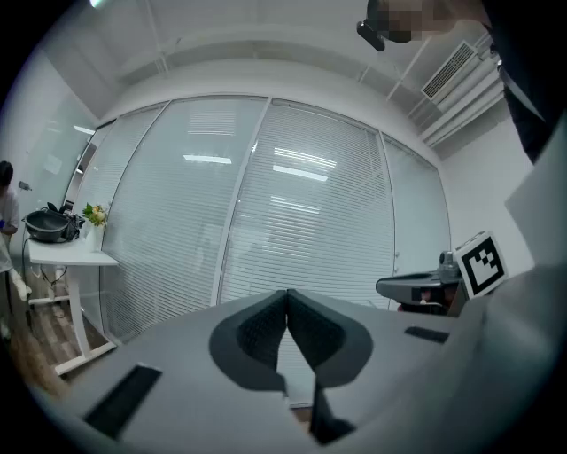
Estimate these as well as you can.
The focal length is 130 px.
Measured in 3D, the distance from the spot at (243, 140) to the spot at (360, 257) is 99.4 cm.
The spot at (403, 223) appears at a camera distance of 79.0 cm.
The camera sees the spot at (406, 254) at a depth of 75.5 cm.
The camera is separated from the spot at (194, 215) by 62.6 cm.
Taking depth into account, the spot at (287, 246) and the spot at (406, 254) are 86.9 cm apart.
